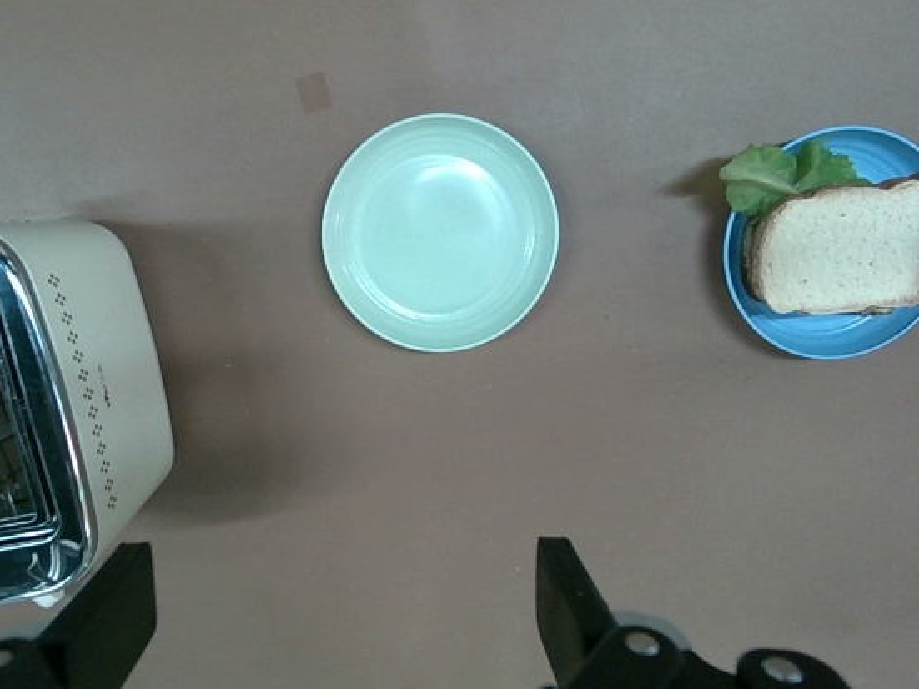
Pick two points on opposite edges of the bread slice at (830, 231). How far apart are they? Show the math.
Real span: about 10.6 cm
Opposite edges: (829, 187), (834, 312)
Span in pixels = sqrt((834 - 829)^2 + (312 - 187)^2) = 125 px
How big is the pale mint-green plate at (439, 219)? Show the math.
Real span: about 20.0 cm
Opposite edges: (440, 114), (440, 351)
Span in pixels = 351 - 114 = 237 px
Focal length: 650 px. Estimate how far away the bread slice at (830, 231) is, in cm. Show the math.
Depth = focal length * real span / span in pixels = 650 * 10.6 / 125 = 55.1 cm
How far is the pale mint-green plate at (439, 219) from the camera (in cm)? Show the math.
Depth = focal length * real span / span in pixels = 650 * 20.0 / 237 = 54.9 cm
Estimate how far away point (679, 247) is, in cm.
57.2
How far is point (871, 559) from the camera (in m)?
0.614
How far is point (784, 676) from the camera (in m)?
0.093
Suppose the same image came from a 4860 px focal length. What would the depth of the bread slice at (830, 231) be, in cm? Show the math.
Depth = focal length * real span / span in pixels = 4860 * 10.6 / 125 = 412.1 cm
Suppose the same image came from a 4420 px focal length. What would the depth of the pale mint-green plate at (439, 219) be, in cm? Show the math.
Depth = focal length * real span / span in pixels = 4420 * 20.0 / 237 = 373.0 cm
